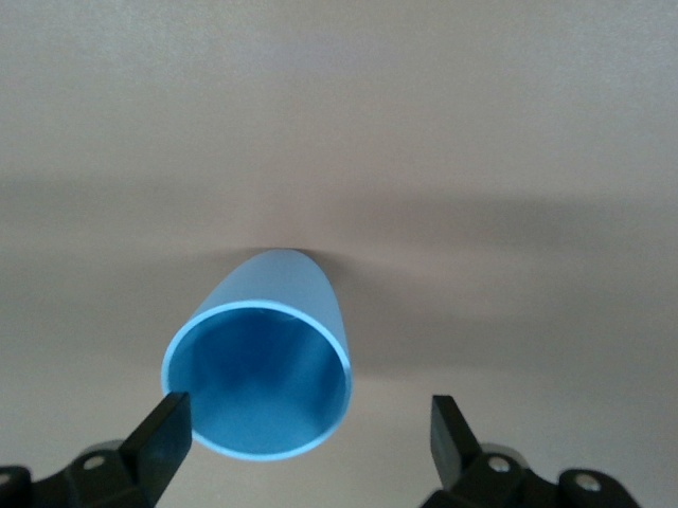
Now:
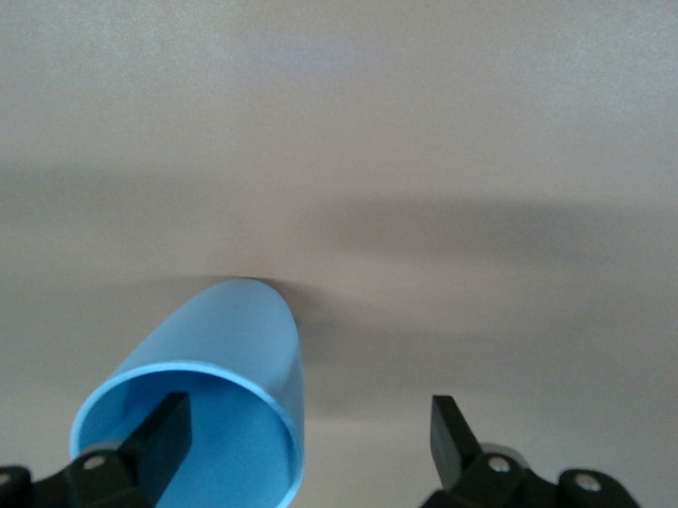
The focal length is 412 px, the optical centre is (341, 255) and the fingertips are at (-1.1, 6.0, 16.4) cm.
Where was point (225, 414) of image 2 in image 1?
[273, 366]
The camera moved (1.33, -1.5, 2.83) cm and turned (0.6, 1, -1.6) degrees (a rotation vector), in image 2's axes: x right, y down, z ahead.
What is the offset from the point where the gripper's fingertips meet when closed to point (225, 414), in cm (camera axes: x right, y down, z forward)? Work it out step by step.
Match in image 1: (273, 366)
Lens distortion: small
Without the rotation = (273, 366) rotated by (-0.6, -1, 1.6) degrees = (262, 369)
Disparity in y = 369 - 414 = -45 px
Pixels from centre = 369 - 255 = 114 px
Depth = (focal length * move down - pixels from centre * move ahead) / disparity = (412 * (-1.5) - 114 * 2.83) / (-45) = (-618 - 322.62) / (-45) = -940.62 / (-45) = 20.9 cm
Right of the camera = (x - centre x) * depth / focal length = (225 - 341) * 20.9 / 412 = -5.9 cm
Down from the camera = (y - centre y) * depth / focal length = (414 - 255) * 20.9 / 412 = 8.1 cm
From the fingertips = (right, down, depth) - fingertips = (-5.9, 8.1, 20.9) - (-1.1, 6.0, 16.4) = (-4.8, 2.1, 4.5) cm
If I closed now, would that point be between the fingertips? no
